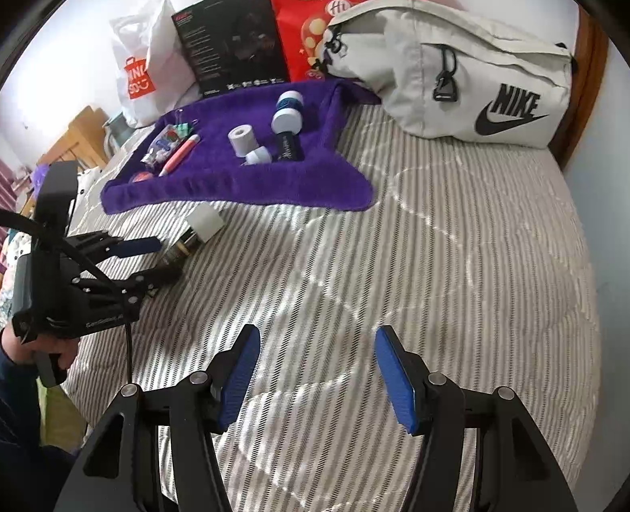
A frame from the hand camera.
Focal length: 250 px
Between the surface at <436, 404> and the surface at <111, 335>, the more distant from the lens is the surface at <111, 335>.
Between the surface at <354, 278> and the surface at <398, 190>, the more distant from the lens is the surface at <398, 190>.
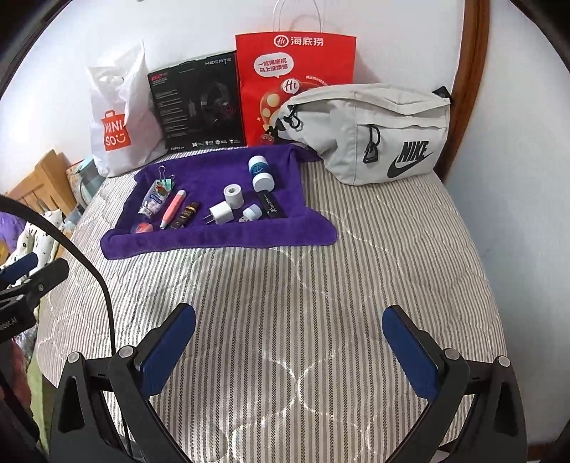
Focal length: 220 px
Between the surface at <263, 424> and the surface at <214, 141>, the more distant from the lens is the surface at <214, 141>.
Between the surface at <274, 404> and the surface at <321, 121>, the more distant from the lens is the surface at <321, 121>.
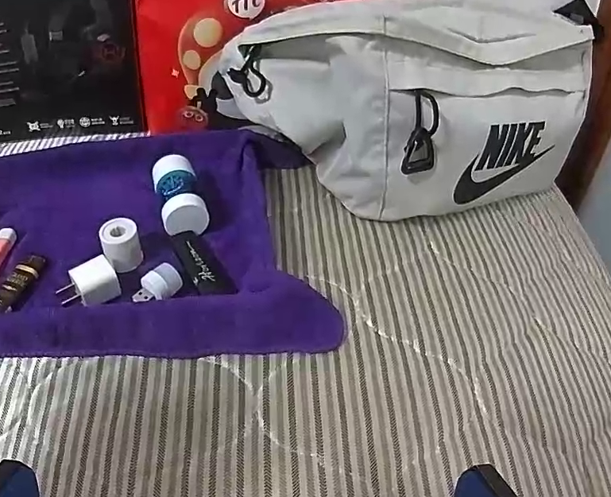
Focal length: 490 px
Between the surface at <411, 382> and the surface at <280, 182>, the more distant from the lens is the surface at <280, 182>.
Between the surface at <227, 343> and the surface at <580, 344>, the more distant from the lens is the surface at <580, 344>.
